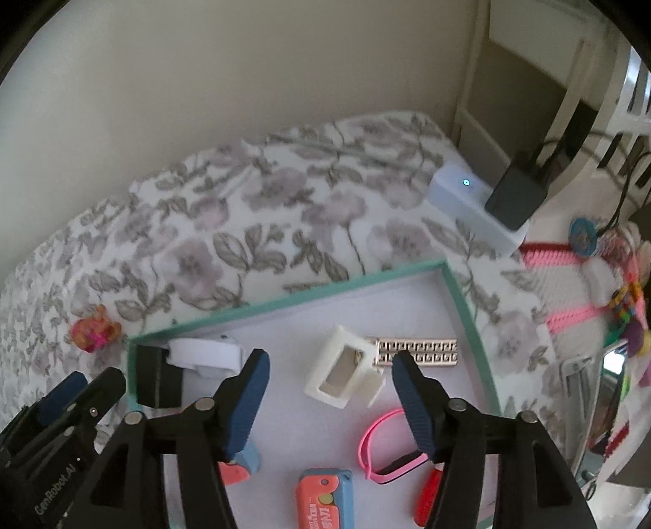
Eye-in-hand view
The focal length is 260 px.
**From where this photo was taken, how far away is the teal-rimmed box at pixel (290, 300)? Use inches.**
7.3 in.

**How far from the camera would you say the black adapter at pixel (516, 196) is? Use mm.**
171 mm.

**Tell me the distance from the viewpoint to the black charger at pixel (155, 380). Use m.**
0.151 m.

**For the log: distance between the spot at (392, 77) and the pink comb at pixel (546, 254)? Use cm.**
33.6 cm.

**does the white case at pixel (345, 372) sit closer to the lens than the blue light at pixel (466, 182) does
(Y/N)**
Y.

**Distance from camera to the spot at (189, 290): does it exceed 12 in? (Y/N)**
N.

